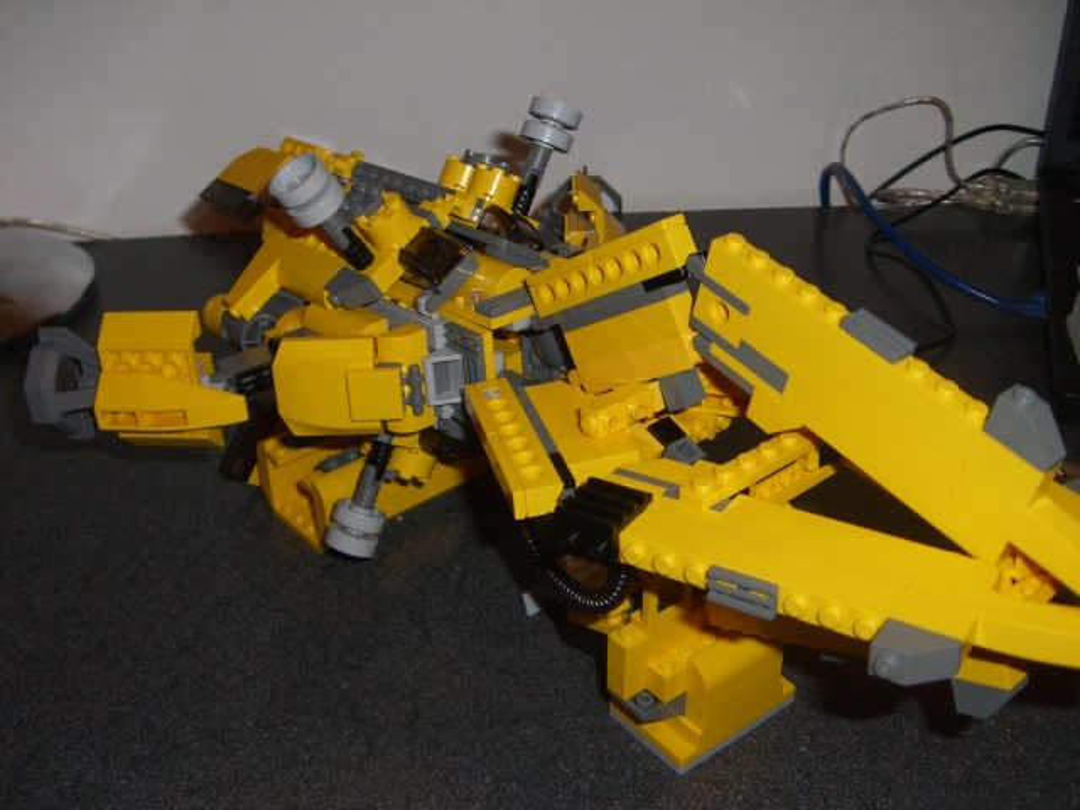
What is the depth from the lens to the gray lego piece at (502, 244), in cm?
38.0
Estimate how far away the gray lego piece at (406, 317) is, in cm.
37.5
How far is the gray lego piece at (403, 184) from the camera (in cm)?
42.5
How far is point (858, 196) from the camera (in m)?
0.66
